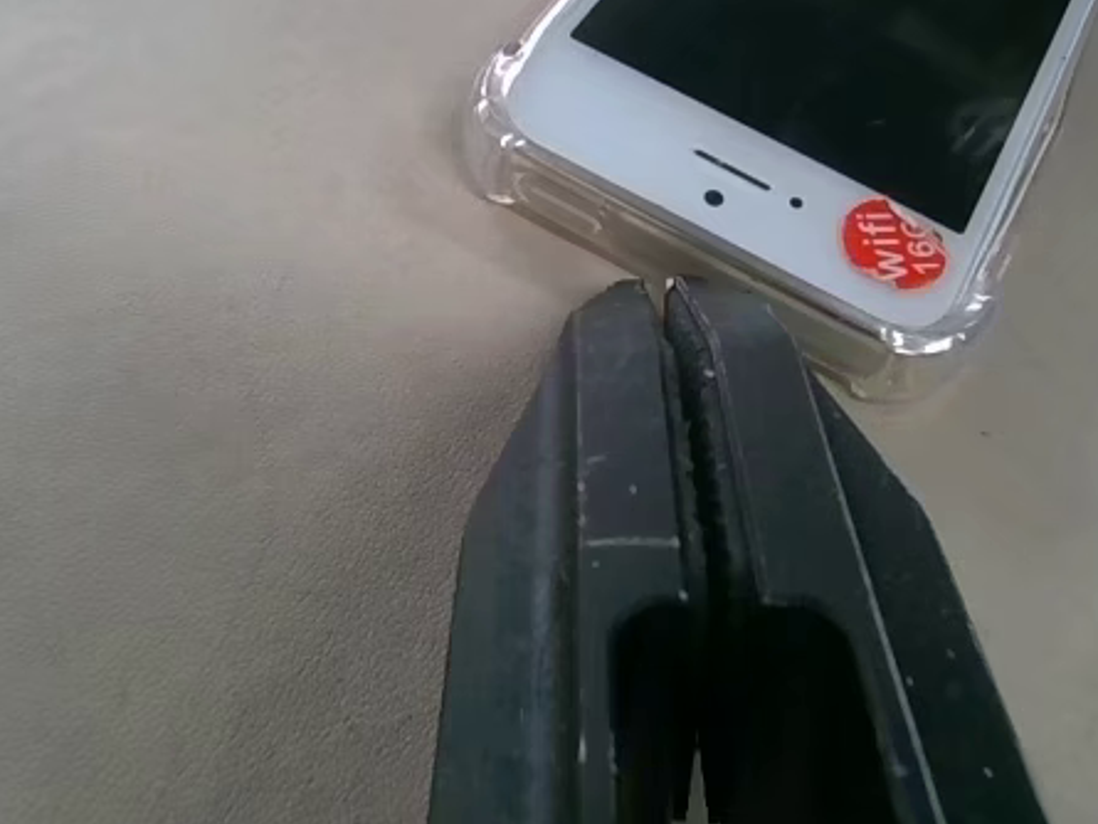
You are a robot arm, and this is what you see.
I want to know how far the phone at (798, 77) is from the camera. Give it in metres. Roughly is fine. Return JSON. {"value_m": 0.11}
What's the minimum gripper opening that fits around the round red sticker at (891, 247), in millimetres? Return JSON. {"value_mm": 11}
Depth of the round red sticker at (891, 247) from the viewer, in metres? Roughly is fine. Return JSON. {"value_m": 0.10}
